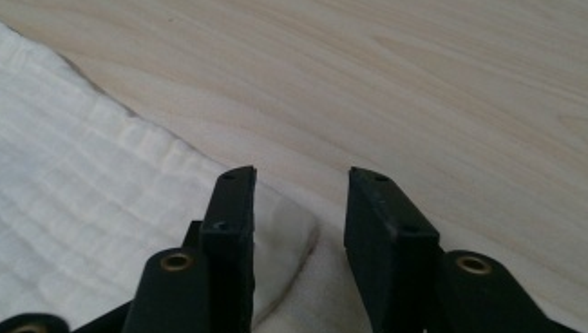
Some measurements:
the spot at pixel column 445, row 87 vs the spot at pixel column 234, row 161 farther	The spot at pixel column 445, row 87
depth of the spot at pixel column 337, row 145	13.9 cm
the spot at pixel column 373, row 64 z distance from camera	16.0 cm
